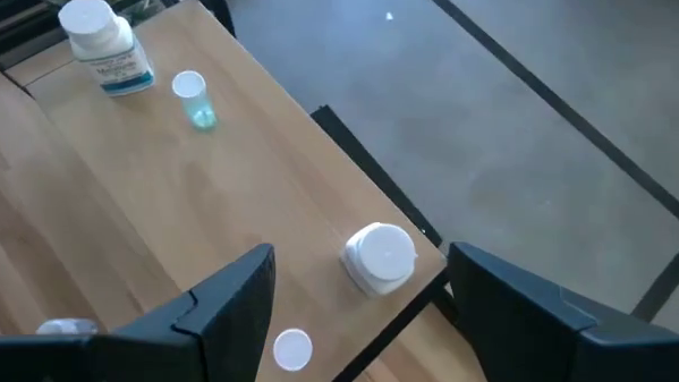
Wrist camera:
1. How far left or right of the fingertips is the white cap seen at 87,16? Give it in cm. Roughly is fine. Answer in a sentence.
The left-right offset of the white cap seen at 87,16 with respect to the end effector is 21 centimetres left.
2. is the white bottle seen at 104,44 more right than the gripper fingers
No.
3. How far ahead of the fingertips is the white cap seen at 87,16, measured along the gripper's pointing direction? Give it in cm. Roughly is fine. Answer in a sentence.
The forward offset of the white cap seen at 87,16 from the gripper's fingertips along the gripper's axis is 23 centimetres.
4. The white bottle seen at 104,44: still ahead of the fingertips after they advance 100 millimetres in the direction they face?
Yes.
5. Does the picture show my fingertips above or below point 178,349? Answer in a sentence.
In the picture, the fingertips are above point 178,349.
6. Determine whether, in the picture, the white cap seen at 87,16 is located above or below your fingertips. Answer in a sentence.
In the picture, the white cap seen at 87,16 is above the fingertips.
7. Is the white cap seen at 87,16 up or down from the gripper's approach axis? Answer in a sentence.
In the gripper's own frame, pointing straight at the white cap seen at 87,16 requires the gripper to move up.
